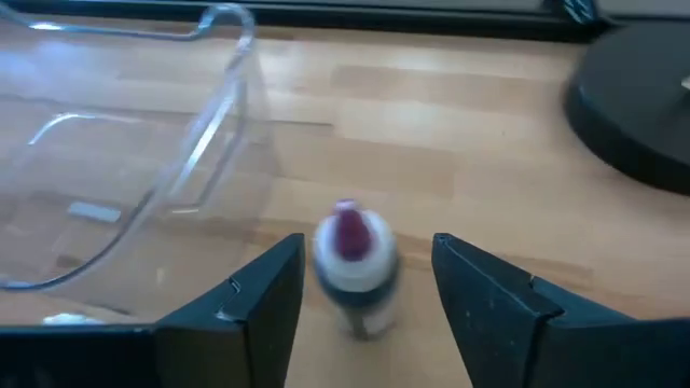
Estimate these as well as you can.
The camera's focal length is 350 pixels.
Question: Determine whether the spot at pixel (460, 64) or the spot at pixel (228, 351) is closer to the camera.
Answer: spot at pixel (228, 351)

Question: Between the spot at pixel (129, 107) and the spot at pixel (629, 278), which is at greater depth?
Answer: spot at pixel (129, 107)

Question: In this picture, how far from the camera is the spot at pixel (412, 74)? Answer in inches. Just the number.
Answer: 12.2

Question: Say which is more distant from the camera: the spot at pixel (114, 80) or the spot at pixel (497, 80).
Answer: spot at pixel (114, 80)

